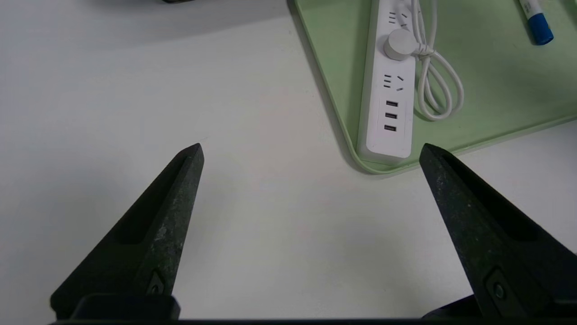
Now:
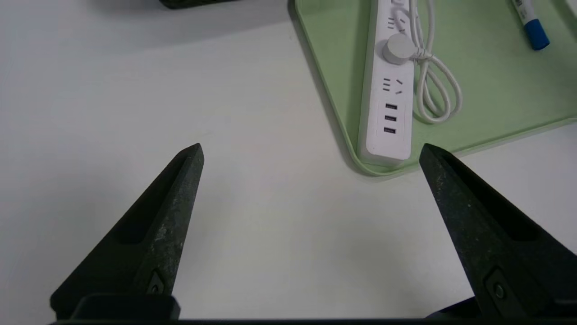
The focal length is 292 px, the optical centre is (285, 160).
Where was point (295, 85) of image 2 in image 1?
[294, 81]
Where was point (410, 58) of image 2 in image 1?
[411, 54]
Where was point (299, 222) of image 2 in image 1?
[299, 220]
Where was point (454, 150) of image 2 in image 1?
[454, 148]
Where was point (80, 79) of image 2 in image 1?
[76, 75]
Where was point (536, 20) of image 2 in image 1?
[541, 14]
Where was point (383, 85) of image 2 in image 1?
[384, 82]
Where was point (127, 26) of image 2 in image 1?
[123, 21]
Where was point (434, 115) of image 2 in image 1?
[436, 112]
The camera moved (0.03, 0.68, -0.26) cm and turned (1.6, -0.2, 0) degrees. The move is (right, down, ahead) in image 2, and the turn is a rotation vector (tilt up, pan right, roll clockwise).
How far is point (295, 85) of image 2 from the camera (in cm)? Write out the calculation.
In image 1: (294, 81)
Lens distortion: small
Corrected for the turn = (294, 81) rotated by (-1.6, 0.2, 0) degrees = (295, 90)
Shift in y = 90 - 85 = 5 px, too small to triangulate
Estimated depth: about 34.8 cm
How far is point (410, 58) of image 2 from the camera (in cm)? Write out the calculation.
In image 1: (411, 54)
Lens distortion: small
Corrected for the turn = (411, 54) rotated by (-1.6, 0.2, 0) degrees = (411, 63)
Shift in y = 63 - 58 = 5 px, too small to triangulate
Estimated depth: about 32.8 cm
